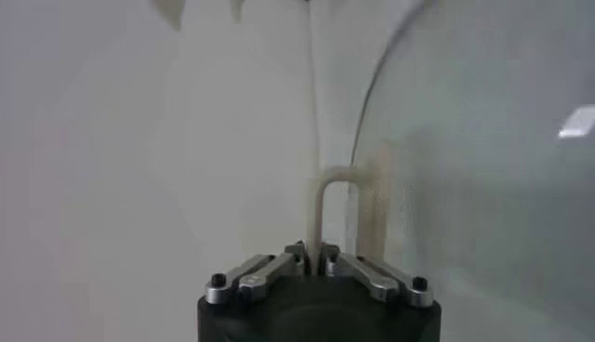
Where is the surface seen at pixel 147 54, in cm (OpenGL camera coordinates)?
(-25.6, 19.8, -51.2)

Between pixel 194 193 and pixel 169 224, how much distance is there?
6.8cm

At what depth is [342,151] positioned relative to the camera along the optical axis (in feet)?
1.360

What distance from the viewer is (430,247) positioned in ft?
0.726

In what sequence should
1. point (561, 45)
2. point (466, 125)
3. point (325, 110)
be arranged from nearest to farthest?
point (561, 45)
point (466, 125)
point (325, 110)

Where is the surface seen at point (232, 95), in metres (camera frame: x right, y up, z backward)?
(-0.115, 0.133, -0.531)

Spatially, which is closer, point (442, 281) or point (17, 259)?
point (442, 281)

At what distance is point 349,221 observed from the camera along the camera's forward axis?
42.2cm

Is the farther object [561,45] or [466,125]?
[466,125]

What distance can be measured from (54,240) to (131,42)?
0.357m

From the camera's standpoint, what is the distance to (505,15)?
0.143 meters

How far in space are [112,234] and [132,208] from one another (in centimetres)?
5.6

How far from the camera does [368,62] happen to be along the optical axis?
0.993ft

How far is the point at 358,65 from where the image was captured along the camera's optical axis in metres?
0.328

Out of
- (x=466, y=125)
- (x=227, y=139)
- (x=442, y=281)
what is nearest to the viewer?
(x=466, y=125)

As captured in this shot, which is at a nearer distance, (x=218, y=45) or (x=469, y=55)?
(x=469, y=55)

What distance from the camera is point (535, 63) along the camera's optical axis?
0.130 m

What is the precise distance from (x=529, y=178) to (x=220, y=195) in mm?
468

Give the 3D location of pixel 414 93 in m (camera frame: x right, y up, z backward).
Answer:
(0.085, 0.058, -0.225)

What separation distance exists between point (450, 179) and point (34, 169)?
618mm

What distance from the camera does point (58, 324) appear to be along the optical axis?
20.27 inches

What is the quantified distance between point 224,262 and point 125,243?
17.0 centimetres

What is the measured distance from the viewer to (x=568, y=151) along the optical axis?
4.71 inches
